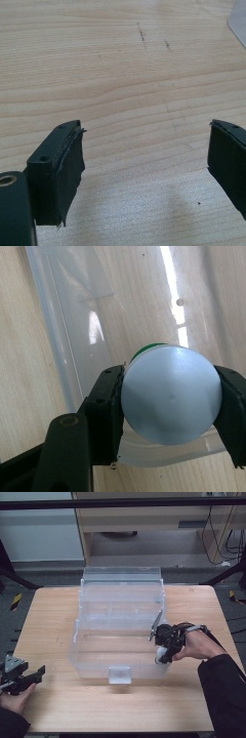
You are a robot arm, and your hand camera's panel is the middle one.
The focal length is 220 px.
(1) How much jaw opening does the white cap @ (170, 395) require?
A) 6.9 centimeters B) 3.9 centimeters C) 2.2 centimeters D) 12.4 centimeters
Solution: B) 3.9 centimeters
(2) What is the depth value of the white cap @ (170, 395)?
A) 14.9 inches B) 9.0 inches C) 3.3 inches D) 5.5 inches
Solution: C) 3.3 inches
